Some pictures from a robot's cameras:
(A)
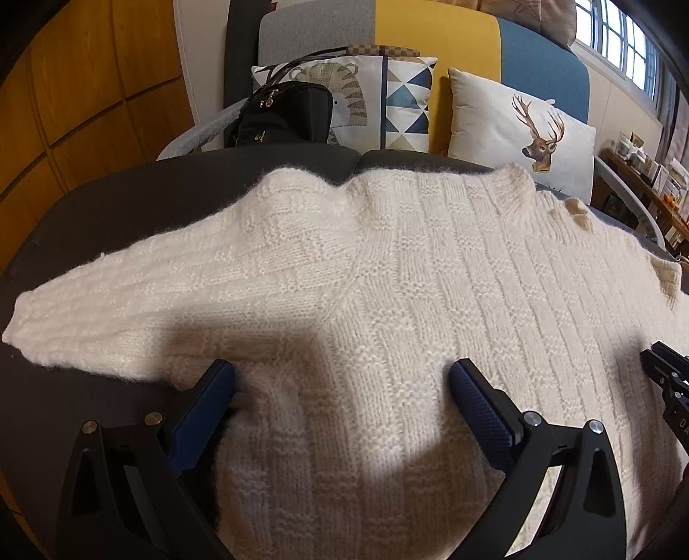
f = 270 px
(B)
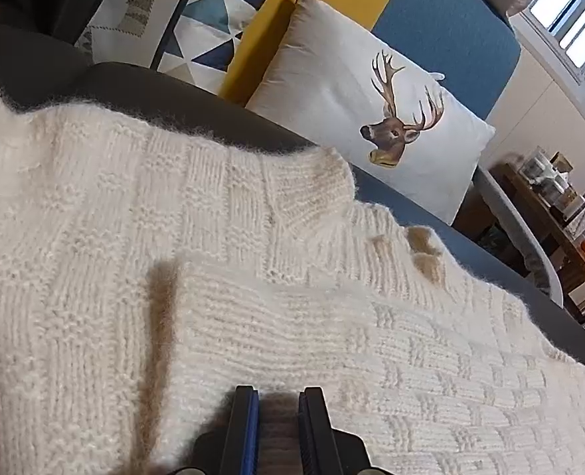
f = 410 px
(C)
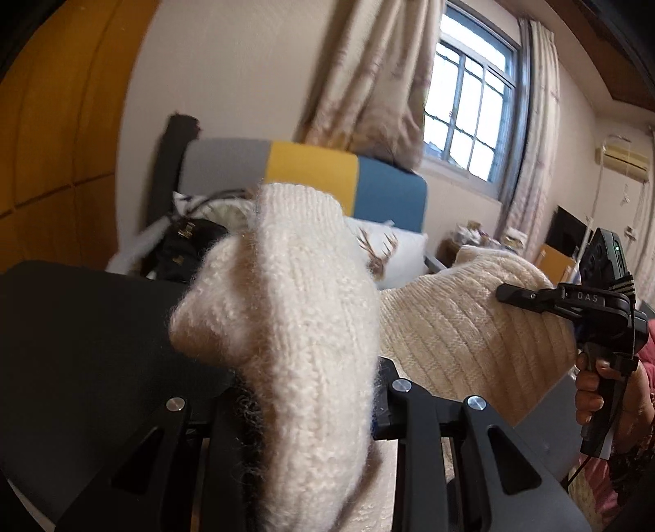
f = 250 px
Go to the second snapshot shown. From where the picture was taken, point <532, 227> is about 47.6 in away.
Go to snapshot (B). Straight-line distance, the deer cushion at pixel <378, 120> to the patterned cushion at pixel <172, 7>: 15.8 in.
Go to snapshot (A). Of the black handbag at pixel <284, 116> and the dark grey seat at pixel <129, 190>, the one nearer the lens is the dark grey seat.
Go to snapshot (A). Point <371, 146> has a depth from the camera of 23.3 in.
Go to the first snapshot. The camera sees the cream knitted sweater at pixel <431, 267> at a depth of 5.6 in.
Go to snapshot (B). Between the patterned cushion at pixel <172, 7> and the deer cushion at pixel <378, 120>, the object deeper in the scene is the deer cushion.
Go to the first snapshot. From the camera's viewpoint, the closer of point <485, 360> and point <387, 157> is point <485, 360>.
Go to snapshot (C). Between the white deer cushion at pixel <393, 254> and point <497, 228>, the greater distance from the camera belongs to point <497, 228>.
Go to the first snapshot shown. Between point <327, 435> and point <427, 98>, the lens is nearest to point <327, 435>.
